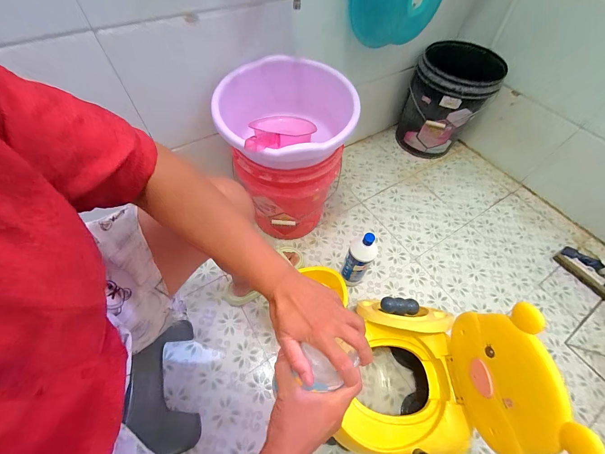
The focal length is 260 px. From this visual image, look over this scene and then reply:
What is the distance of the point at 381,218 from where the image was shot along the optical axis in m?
1.024

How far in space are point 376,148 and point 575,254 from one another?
848 millimetres

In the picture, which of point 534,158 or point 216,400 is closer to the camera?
point 216,400

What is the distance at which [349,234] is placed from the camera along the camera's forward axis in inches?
38.49

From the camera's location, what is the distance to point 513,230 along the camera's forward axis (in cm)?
101.9

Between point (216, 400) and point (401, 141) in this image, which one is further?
point (401, 141)

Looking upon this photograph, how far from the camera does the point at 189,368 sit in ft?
2.354

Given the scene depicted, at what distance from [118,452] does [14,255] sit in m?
0.339

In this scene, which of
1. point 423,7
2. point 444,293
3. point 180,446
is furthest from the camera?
point 444,293

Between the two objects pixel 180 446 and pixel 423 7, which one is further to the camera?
pixel 423 7

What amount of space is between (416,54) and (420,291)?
933 millimetres

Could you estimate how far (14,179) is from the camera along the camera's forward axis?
0.571 ft

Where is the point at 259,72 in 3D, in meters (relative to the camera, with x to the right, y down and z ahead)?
(-0.115, -0.413, 0.684)

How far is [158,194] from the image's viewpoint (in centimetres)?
28.3

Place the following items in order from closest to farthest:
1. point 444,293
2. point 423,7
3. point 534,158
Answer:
point 423,7 < point 444,293 < point 534,158

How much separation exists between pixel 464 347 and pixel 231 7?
916 mm

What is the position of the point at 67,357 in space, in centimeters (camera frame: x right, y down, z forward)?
(-24.2, 13.4, 26.3)

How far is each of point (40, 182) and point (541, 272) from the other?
1.311m

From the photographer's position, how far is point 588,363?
78.2 centimetres

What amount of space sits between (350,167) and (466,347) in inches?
32.90

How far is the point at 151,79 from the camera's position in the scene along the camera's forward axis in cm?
77.0

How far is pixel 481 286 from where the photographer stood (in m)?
0.886

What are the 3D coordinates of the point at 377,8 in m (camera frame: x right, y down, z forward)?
(0.210, -0.611, 0.718)
